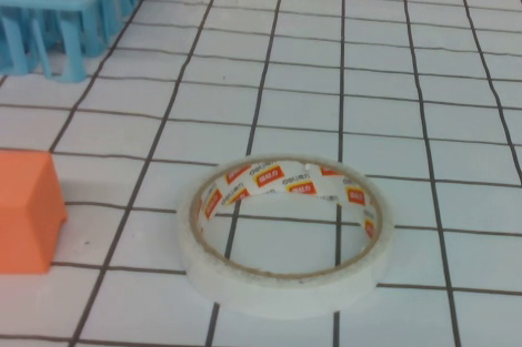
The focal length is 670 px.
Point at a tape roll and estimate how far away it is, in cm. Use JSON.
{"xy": [250, 291], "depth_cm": 26.6}
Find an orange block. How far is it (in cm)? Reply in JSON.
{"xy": [33, 213], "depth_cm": 26.5}
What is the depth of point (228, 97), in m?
0.41
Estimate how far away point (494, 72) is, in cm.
46.7
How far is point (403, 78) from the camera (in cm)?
44.8
